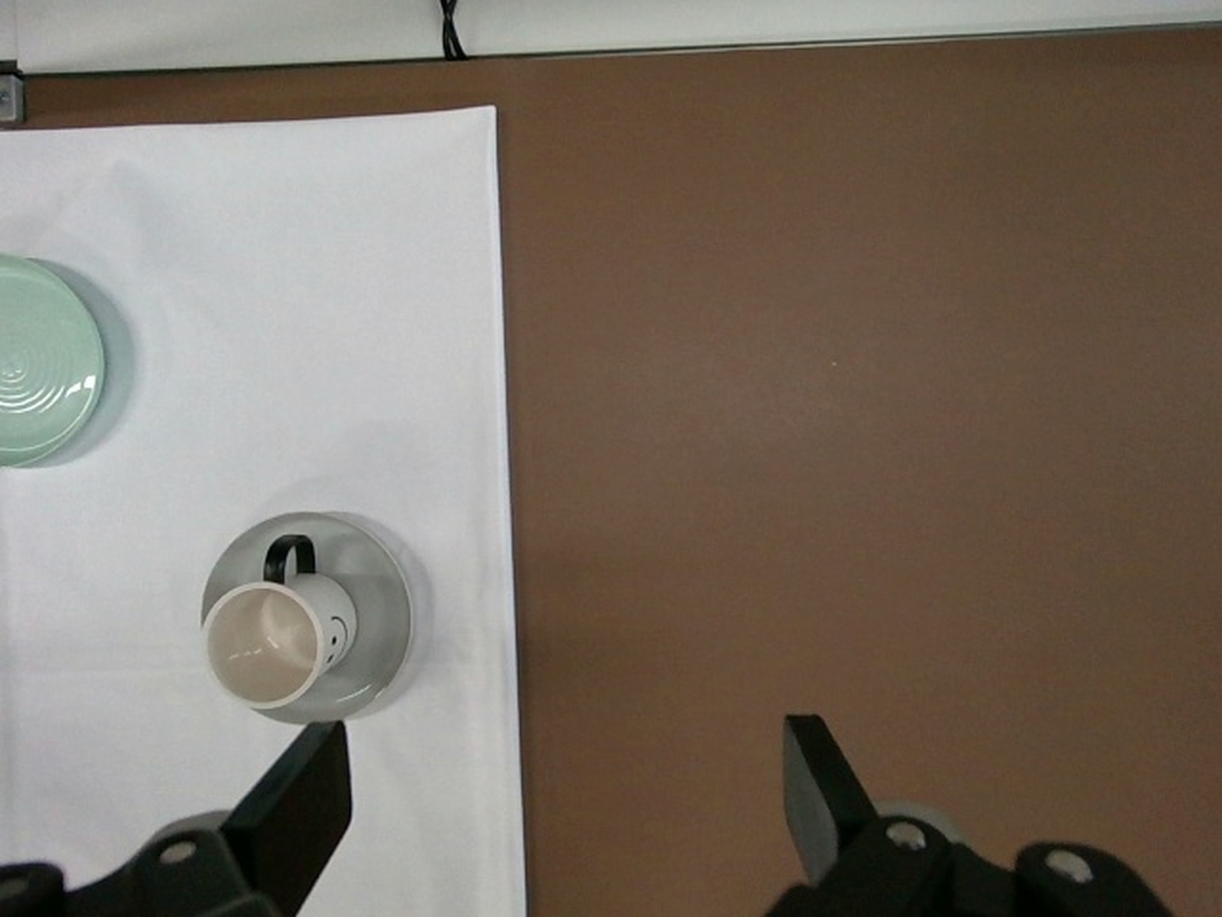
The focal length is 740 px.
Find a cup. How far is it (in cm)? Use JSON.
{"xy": [277, 631], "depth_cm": 63.0}
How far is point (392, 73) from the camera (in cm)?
64.5
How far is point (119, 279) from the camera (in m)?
0.66
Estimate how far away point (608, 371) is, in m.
0.64
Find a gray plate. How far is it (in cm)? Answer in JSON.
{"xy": [354, 558], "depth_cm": 63.7}
